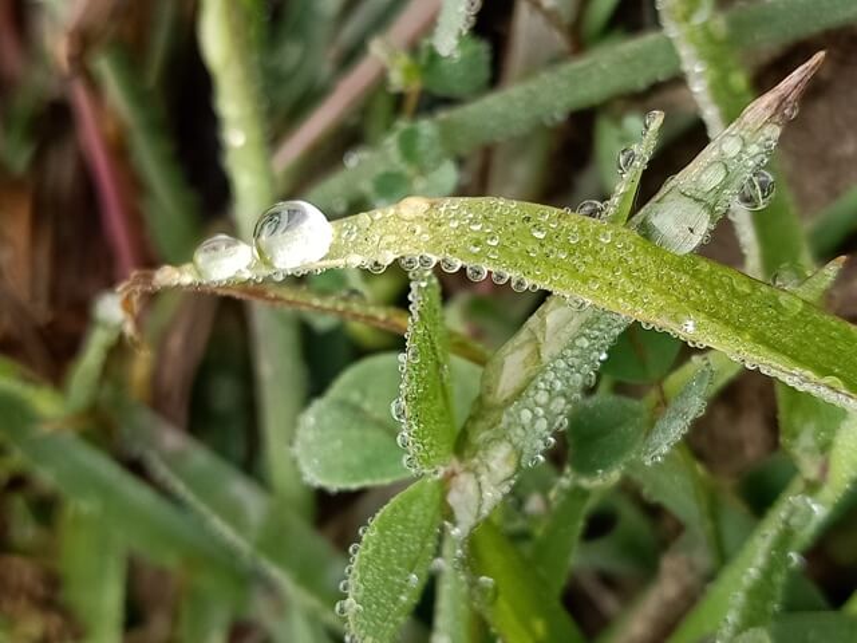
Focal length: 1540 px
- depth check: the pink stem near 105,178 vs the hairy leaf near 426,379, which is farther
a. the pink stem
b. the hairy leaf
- a
